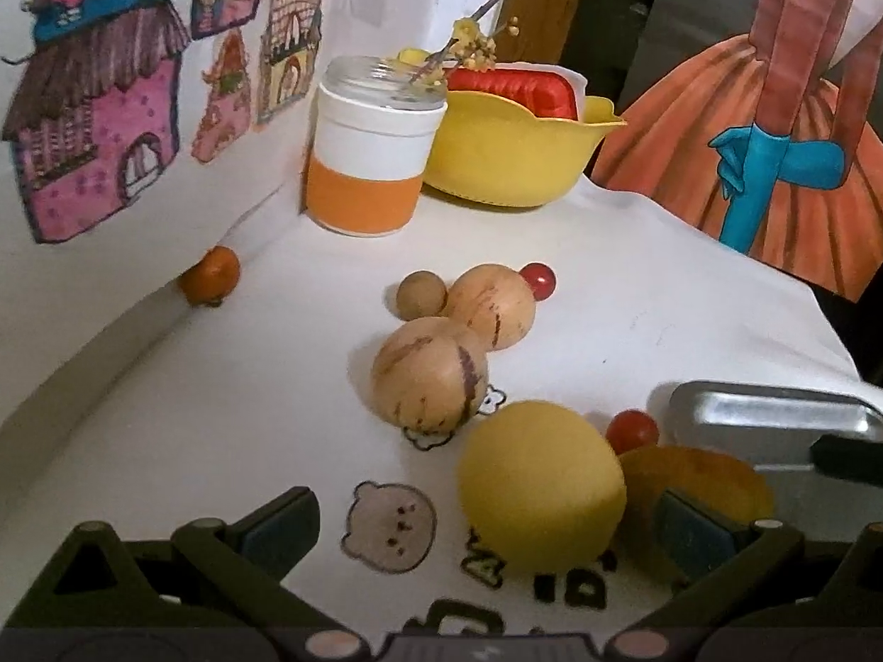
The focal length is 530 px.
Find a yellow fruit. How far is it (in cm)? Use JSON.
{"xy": [539, 475], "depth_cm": 15.5}
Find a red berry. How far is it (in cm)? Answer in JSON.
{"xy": [630, 431], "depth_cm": 22.7}
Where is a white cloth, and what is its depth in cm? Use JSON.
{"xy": [243, 405], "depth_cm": 19.9}
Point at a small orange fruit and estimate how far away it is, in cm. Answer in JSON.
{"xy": [216, 274], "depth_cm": 22.4}
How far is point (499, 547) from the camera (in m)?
0.16
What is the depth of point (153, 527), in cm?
14.6
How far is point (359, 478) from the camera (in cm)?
19.1
